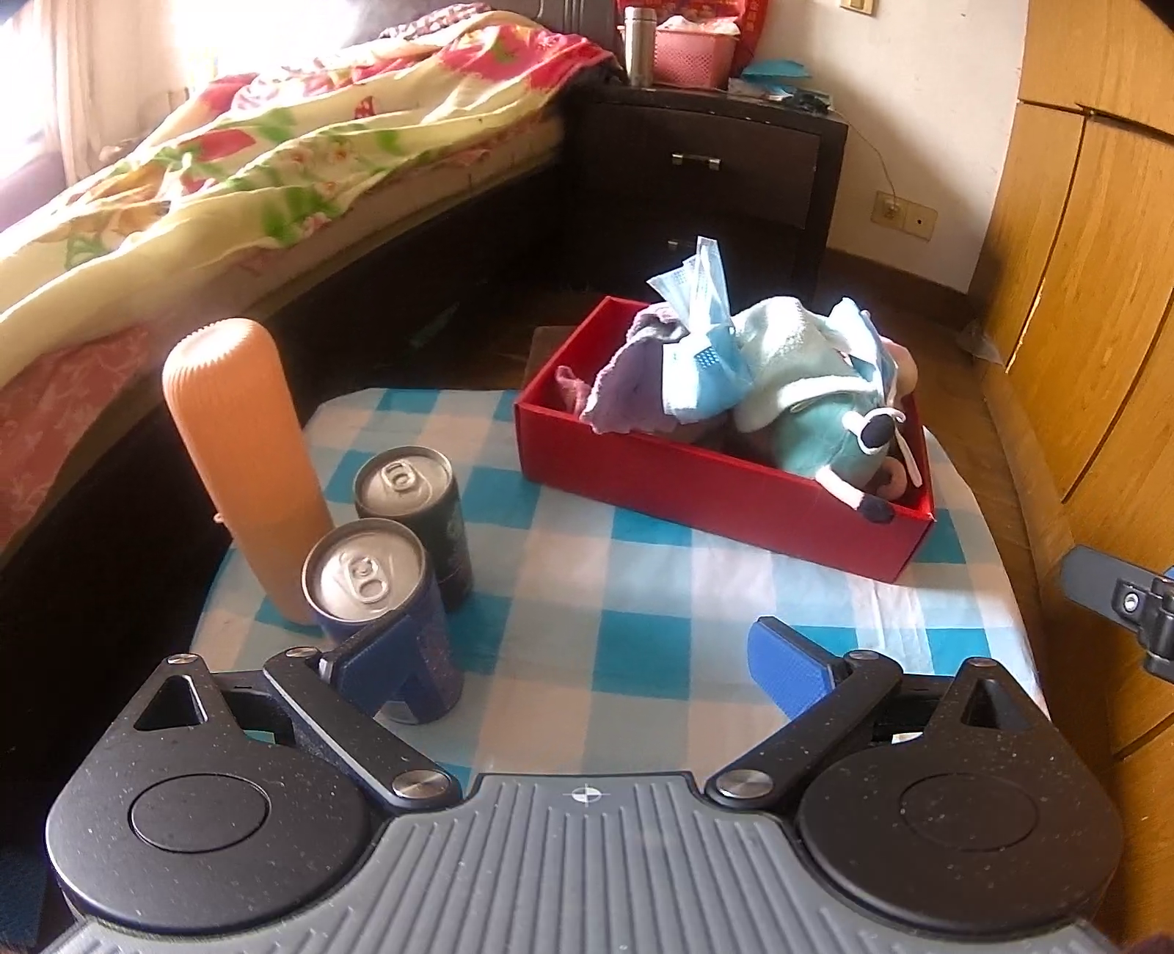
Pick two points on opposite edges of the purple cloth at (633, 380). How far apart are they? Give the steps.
Physical size ≈ 7.6 cm
Edge pixels: (628, 432), (640, 312)
Size in the image = √((640 - 628)² + (432 - 312)²) = 121 px
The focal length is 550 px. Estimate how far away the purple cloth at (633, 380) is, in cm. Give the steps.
Distance from the camera = focal length × physical size / size in the image = 550 × 7.6 / 121 = 34.5 cm
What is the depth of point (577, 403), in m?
0.37
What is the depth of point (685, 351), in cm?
29.2
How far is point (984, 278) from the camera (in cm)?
100.0
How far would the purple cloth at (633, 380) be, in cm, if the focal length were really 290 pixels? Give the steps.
Distance from the camera = focal length × physical size / size in the image = 290 × 7.6 / 121 = 18.2 cm
